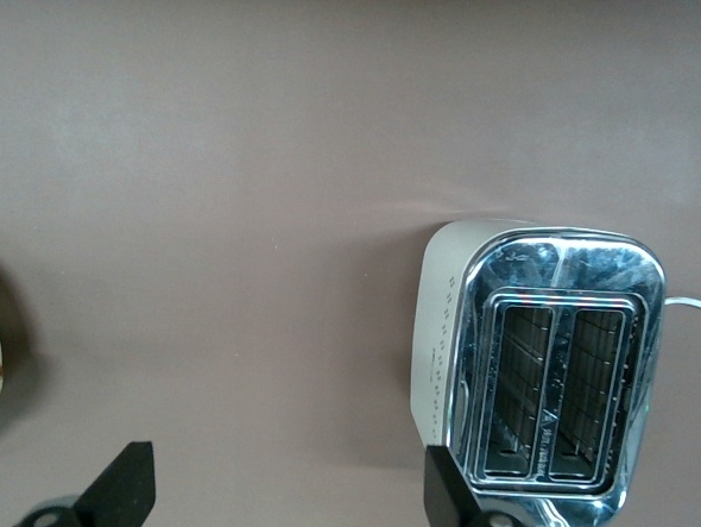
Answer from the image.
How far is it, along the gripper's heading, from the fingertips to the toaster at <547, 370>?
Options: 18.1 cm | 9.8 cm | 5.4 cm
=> 18.1 cm
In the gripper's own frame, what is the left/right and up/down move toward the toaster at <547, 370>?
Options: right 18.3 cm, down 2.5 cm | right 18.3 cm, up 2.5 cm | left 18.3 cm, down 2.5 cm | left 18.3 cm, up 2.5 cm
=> right 18.3 cm, down 2.5 cm
